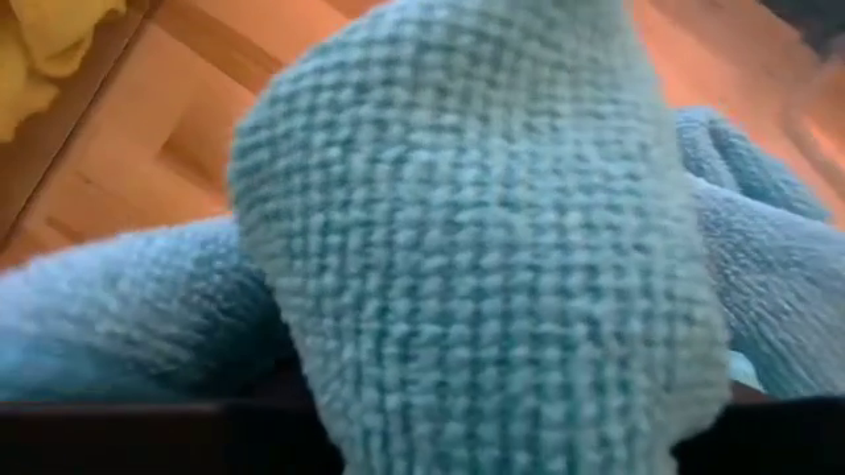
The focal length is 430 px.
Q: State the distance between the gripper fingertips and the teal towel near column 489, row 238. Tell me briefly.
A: Measured from the fingertips, the teal towel near column 489, row 238 is 0.064 meters away.
